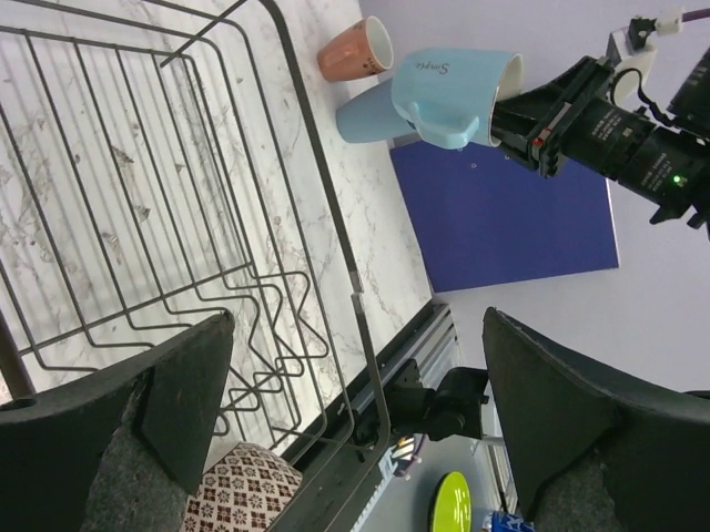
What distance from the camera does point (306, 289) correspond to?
1.641 ft

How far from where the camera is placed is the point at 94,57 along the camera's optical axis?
0.333 meters

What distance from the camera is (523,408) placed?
11.2 centimetres

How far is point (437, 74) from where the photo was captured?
39.7 cm

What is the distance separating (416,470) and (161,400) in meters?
0.658

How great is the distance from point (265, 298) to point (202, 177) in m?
0.136

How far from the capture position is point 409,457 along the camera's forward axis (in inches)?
25.48

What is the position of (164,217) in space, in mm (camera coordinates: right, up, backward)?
(-167, 42, -367)

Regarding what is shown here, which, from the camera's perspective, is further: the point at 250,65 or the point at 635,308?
the point at 635,308

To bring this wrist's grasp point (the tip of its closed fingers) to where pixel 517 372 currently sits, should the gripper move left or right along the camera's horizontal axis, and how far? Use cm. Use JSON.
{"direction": "right", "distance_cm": 4.3}

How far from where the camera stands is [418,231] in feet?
2.581

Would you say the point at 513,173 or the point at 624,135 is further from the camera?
the point at 513,173

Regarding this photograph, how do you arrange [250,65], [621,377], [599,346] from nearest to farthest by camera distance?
[621,377] → [250,65] → [599,346]

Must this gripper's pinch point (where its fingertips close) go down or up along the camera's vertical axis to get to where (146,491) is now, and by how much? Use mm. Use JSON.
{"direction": "down", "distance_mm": 29}

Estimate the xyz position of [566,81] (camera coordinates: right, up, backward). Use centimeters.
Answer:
(18.8, 17.1, -39.6)

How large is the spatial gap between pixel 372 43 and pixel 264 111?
187 millimetres

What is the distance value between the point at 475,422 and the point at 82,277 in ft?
1.473

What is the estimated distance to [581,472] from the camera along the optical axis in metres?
0.082

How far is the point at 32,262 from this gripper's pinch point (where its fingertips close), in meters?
0.252

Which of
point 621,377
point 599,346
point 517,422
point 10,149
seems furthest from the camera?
point 599,346

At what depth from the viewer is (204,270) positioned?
1.296 feet

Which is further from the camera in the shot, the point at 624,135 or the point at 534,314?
the point at 534,314

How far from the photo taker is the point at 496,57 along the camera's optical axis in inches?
14.90

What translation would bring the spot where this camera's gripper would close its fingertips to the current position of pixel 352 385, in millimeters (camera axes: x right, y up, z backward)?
(-11, -137, -424)

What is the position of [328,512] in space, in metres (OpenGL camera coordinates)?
(-0.037, -0.278, -0.489)

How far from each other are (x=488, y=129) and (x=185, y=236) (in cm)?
28.6

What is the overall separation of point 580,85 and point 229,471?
0.419 m
